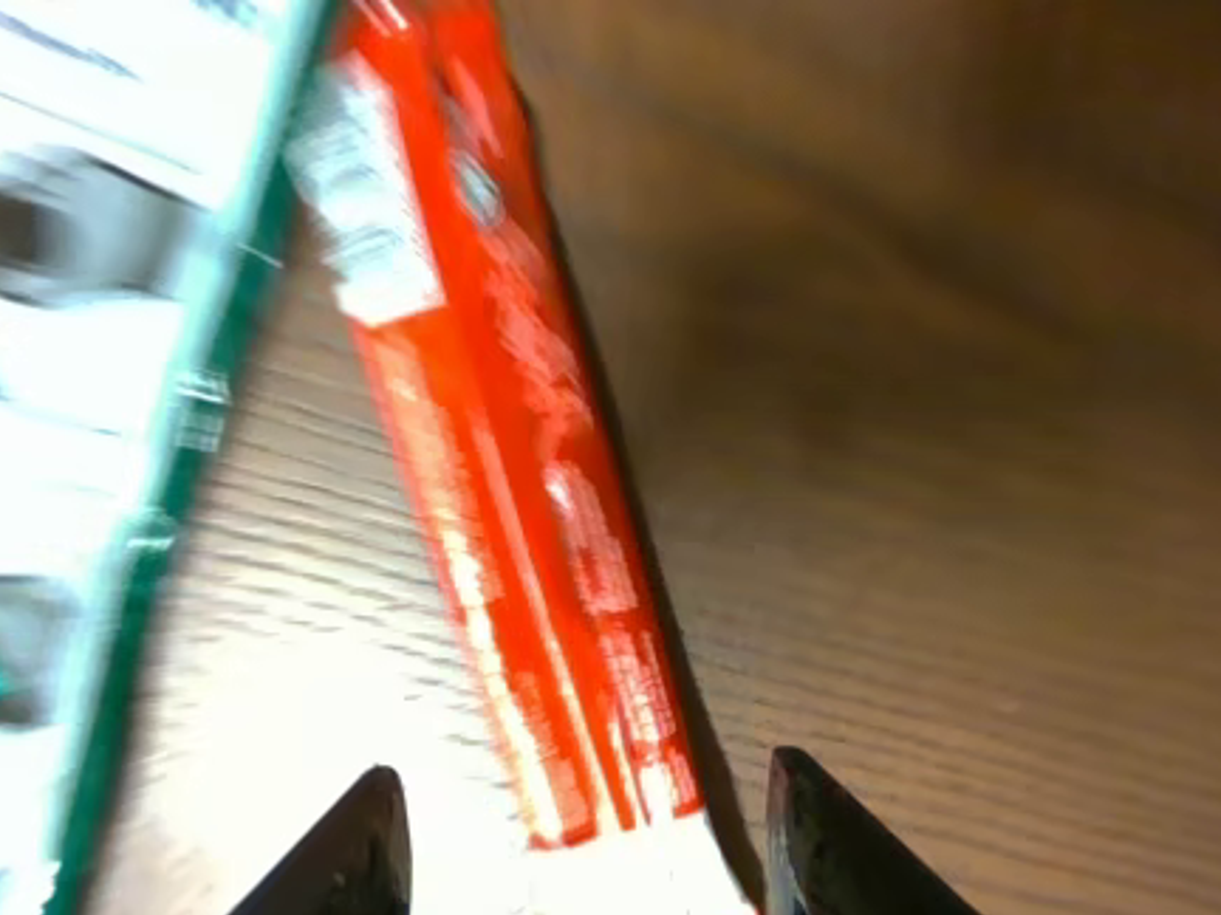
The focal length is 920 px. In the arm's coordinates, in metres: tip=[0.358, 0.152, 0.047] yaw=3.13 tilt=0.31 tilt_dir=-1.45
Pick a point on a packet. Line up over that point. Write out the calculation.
Packet: pixel (414, 156)
Spot straight below the gripper: (576, 713)
Offset right in the picture: about -0.022 m
Offset up in the picture: about 0.078 m
Picture right, in the arm's axes = (cos(yaw), sin(yaw)) = (cos(3.13), sin(3.13)) = (-1.000, 0.012)
Picture up, in the arm's axes = (-sin(yaw), cos(yaw)) = (-0.012, -1.000)
Move = offset right * picture right + offset up * picture up = -0.022 * (-1.000, 0.012) + 0.078 * (-0.012, -1.000) = (0.021, -0.078) m
Target = tip + move = (0.358, 0.152) + (0.021, -0.078) = (0.379, 0.074) m
Distance to move = sqrt(0.021^2 + (-0.078)^2) = 0.081 m
Lined up before moving (within 0.02 m)? 0.081 >= 0.02, so no
